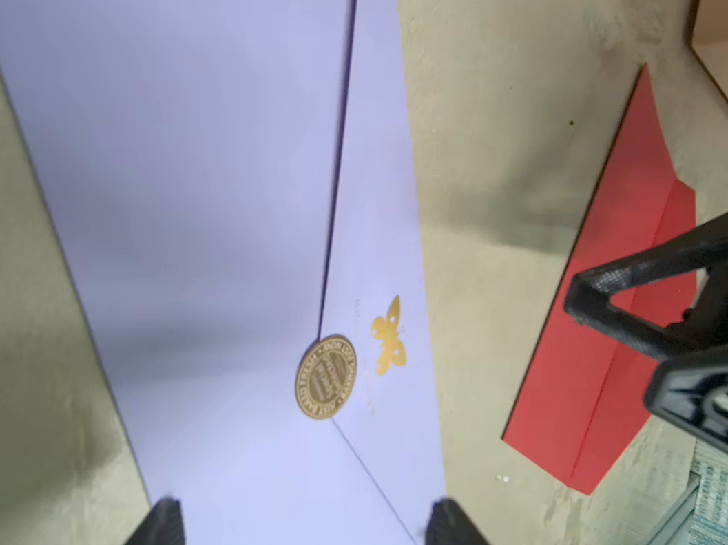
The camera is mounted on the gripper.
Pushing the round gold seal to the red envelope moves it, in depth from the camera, farther
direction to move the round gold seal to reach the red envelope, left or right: right
